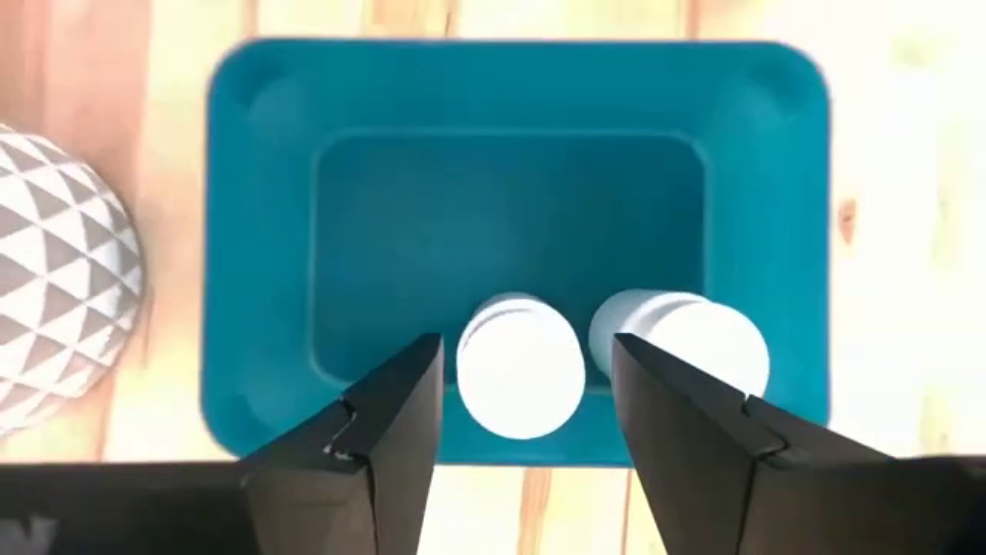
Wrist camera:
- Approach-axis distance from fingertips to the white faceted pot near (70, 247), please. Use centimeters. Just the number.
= 6.7
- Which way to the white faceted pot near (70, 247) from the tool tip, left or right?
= left
